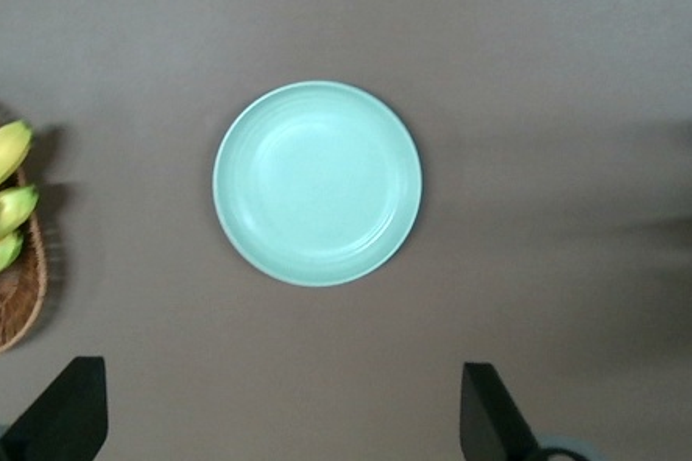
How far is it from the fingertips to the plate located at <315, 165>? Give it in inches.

17.3 in

